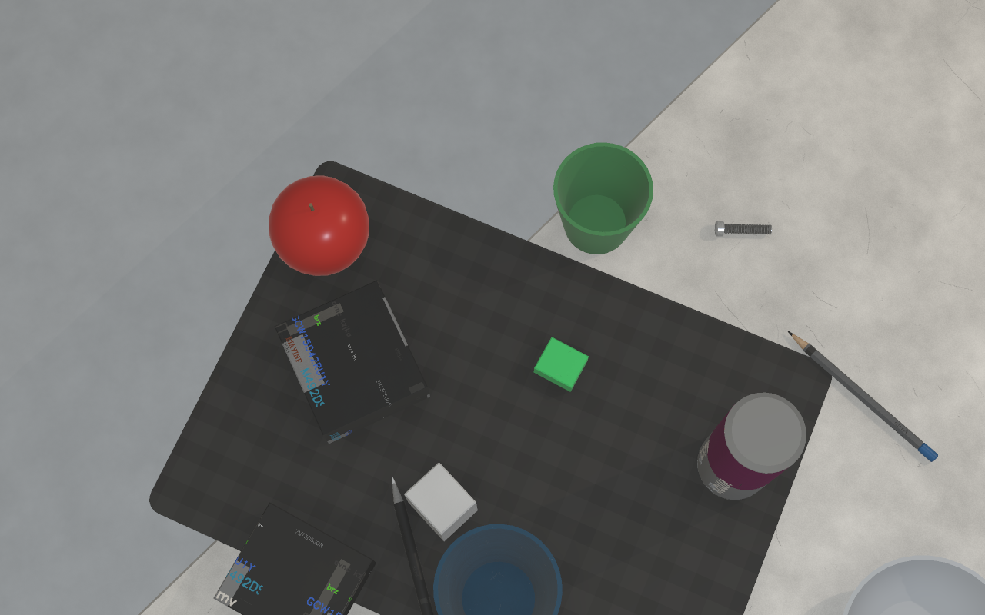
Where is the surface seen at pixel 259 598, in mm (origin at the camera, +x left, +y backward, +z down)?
(164, -923, 205)

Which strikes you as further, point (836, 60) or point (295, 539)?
point (836, 60)

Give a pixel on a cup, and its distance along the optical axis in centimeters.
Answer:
[602,195], 103.3 centimeters

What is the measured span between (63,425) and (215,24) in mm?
634

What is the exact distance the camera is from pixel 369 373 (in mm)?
960

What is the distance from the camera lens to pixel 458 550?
87.2 centimetres

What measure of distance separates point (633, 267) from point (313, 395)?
267 millimetres

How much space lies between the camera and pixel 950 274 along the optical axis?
3.336 ft

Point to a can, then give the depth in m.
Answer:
(751, 446), 0.843 m

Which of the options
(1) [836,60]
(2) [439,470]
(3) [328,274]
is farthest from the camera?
(1) [836,60]

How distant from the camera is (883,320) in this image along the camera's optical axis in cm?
100.7

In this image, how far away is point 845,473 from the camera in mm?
974

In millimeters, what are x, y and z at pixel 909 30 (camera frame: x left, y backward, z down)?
(-342, -1075, -228)

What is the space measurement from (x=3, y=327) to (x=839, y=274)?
1255 mm

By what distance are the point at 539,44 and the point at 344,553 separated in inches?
46.30

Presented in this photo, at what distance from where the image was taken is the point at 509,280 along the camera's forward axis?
3.335ft

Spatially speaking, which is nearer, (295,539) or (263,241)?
(295,539)

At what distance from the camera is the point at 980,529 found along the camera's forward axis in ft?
3.156

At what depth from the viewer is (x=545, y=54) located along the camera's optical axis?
1.941 meters
